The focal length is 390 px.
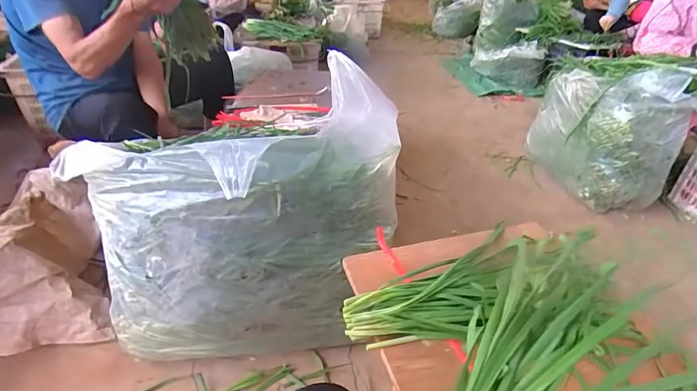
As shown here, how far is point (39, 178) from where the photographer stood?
1.07 metres

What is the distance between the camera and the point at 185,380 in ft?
2.83

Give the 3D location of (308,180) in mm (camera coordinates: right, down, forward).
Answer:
(-75, -27, 735)

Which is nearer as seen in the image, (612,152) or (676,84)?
(676,84)

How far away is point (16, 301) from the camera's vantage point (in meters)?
0.89

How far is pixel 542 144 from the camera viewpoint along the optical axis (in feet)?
5.68

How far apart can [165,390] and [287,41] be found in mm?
1651

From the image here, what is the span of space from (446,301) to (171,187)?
1.692 feet

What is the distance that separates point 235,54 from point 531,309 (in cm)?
165.6

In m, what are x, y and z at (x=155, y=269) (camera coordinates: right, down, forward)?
(-0.378, 0.144, 0.768)

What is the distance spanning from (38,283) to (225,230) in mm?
537

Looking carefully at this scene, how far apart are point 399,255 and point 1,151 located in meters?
1.86

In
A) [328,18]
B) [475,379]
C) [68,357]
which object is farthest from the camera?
[328,18]

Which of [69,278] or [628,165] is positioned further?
[628,165]

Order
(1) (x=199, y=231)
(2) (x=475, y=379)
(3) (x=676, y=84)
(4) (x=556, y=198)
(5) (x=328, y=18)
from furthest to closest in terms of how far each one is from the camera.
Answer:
(5) (x=328, y=18), (4) (x=556, y=198), (3) (x=676, y=84), (1) (x=199, y=231), (2) (x=475, y=379)

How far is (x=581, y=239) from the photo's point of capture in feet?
1.51

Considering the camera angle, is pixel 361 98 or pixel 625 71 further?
pixel 625 71

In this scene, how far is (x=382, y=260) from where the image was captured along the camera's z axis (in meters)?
0.67

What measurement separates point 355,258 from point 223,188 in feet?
0.88

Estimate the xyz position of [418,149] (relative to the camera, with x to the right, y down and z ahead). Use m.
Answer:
(0.326, -0.214, 1.817)

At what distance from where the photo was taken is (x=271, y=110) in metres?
1.09

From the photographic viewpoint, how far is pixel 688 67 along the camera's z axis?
1.21 metres

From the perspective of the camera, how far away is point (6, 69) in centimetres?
142.8
